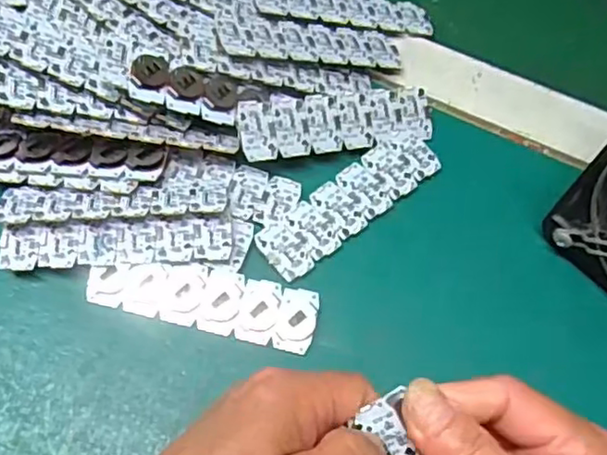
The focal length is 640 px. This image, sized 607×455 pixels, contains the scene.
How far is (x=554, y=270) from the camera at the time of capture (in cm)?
32.0

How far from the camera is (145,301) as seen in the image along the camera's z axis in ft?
0.964

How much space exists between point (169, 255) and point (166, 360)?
4.9 cm

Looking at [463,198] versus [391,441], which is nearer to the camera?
[391,441]

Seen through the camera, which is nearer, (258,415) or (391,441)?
(258,415)

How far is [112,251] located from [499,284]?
0.621 ft

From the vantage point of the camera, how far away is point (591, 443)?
0.214 metres

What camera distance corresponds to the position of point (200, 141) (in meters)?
0.317

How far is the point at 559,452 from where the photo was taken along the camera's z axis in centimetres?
21.4

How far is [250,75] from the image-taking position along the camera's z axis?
330 mm

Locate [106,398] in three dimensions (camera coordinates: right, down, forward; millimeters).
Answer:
(-87, 75, 275)

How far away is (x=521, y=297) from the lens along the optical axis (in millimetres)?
319

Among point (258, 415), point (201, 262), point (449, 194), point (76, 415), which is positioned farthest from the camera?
point (449, 194)

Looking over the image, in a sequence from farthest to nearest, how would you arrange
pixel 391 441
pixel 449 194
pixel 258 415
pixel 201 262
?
pixel 449 194
pixel 201 262
pixel 391 441
pixel 258 415

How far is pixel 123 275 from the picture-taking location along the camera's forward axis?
29.6 cm

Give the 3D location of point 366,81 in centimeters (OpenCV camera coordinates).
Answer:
(3.5, -8.1, 36.4)

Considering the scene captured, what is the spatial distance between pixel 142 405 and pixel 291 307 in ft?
0.261

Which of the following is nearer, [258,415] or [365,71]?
[258,415]

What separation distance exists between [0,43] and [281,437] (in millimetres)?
231

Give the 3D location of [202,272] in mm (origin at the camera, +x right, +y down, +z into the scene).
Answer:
(-48, 21, 299)

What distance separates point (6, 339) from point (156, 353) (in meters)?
0.068

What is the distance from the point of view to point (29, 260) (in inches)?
11.57

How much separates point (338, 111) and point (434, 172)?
6.0 cm
